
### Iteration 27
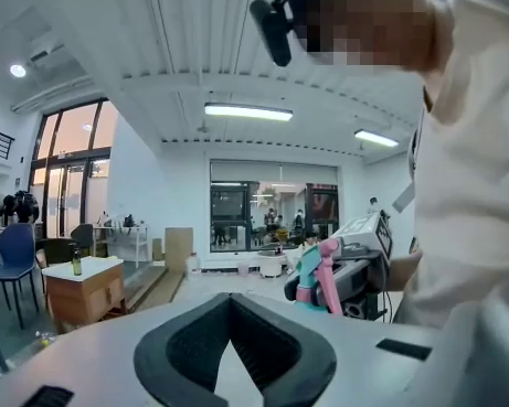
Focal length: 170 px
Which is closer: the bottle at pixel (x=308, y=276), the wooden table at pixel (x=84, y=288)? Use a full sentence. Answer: Between the bottle at pixel (x=308, y=276) and the wooden table at pixel (x=84, y=288), the one that comes first in depth is the bottle.

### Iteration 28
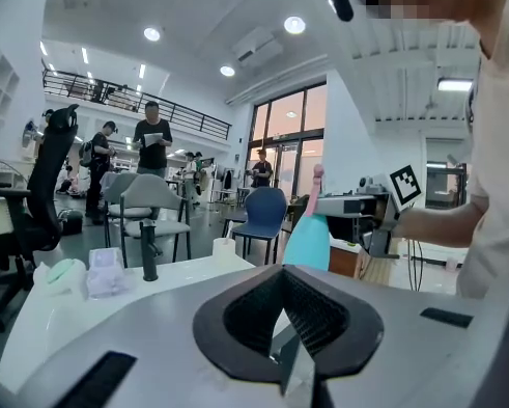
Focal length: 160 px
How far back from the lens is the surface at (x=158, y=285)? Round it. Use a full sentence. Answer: Relative to the camera, the surface at (x=158, y=285) sits at a depth of 0.4 meters.
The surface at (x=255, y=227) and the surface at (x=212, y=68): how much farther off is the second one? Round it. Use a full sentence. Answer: From the camera, the surface at (x=212, y=68) is more distant than the surface at (x=255, y=227) by 3.6 meters.
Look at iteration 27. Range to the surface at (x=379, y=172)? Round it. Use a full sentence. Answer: The range from the camera to the surface at (x=379, y=172) is 4.0 meters.
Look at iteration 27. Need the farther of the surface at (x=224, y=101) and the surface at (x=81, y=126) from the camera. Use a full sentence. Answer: Of the surface at (x=224, y=101) and the surface at (x=81, y=126), the more remote from the camera is the surface at (x=81, y=126).

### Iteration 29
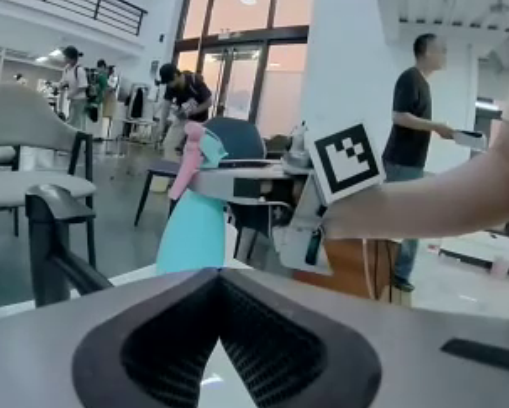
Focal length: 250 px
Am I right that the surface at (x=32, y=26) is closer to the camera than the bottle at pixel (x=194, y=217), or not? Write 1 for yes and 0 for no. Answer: 0
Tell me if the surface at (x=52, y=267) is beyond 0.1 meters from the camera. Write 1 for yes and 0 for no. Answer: 1
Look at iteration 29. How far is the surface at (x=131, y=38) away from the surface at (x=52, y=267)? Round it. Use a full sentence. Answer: In the real scene, the surface at (x=131, y=38) and the surface at (x=52, y=267) are separated by 6.8 meters, point to point.
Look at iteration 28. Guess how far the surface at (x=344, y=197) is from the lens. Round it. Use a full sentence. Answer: The photo places the surface at (x=344, y=197) at a depth of 0.2 meters.
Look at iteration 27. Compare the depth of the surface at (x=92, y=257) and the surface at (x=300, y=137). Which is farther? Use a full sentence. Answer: Between the surface at (x=92, y=257) and the surface at (x=300, y=137), the more distant from the lens is the surface at (x=300, y=137).
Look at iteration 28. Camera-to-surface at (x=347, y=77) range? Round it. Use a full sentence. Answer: The distance between the lens and the surface at (x=347, y=77) is 1.4 meters.
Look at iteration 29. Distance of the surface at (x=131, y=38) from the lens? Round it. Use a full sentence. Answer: Relative to the camera, the surface at (x=131, y=38) sits at a depth of 4.8 meters.
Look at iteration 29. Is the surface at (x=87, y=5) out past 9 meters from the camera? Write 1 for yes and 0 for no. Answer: 0
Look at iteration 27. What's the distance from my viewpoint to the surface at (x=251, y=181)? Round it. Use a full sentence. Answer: The z-distance from the camera to the surface at (x=251, y=181) is 3.9 meters.
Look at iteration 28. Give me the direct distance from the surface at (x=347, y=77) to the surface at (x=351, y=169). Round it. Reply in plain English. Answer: Straight-line distance, the surface at (x=347, y=77) to the surface at (x=351, y=169): 2.2 meters.
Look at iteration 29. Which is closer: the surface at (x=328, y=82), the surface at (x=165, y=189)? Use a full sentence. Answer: Looking at the surface at (x=328, y=82) and the surface at (x=165, y=189), what sits nearer the lens is the surface at (x=165, y=189).
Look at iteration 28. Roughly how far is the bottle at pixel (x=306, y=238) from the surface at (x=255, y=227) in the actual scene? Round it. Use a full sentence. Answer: Going straight from the bottle at pixel (x=306, y=238) to the surface at (x=255, y=227) covers 1.3 meters.
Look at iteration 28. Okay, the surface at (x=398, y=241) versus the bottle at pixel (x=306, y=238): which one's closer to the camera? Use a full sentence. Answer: Of the two, the surface at (x=398, y=241) and the bottle at pixel (x=306, y=238), the one nearest the camera is the bottle at pixel (x=306, y=238).
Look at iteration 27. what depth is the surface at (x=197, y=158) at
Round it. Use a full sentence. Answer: In camera coordinates, the surface at (x=197, y=158) has a depth of 3.5 meters.
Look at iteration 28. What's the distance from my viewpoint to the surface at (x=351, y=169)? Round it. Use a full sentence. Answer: From the lens, the surface at (x=351, y=169) is about 3.1 meters away.
